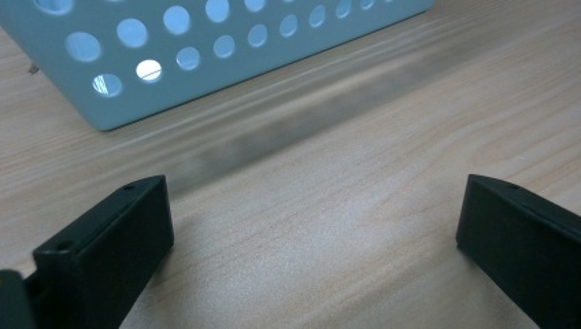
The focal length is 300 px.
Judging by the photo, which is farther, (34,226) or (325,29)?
(325,29)

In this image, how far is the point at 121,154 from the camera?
15.3cm

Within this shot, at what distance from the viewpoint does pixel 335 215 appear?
0.133 m

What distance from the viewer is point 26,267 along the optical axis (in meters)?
0.112

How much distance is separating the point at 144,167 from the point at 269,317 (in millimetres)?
93

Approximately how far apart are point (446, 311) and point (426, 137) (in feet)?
0.280

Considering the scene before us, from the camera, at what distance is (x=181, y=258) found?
122 mm

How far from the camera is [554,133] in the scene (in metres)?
0.159

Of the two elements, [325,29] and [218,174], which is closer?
[218,174]

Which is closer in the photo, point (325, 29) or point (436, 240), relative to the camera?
point (436, 240)

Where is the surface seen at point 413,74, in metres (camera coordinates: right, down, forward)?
(0.077, -0.057, 0.187)

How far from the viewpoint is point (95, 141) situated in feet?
0.515

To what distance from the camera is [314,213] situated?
133mm

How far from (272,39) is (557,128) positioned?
165mm

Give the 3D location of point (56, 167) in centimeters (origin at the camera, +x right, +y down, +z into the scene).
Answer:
(-11.7, 0.2, 14.8)

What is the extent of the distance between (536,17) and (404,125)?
166 millimetres

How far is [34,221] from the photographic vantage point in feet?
0.432
